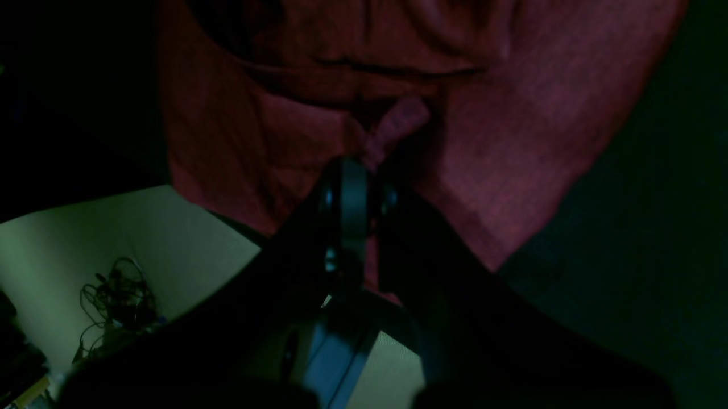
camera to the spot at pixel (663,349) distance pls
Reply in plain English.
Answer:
Along the camera's viewing axis, the spot at pixel (663,349) is 14.9 centimeters out.
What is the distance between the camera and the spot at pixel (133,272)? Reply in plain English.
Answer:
The spot at pixel (133,272) sits 178.9 centimeters from the camera.
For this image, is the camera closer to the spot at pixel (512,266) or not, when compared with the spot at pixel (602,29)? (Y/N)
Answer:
N.
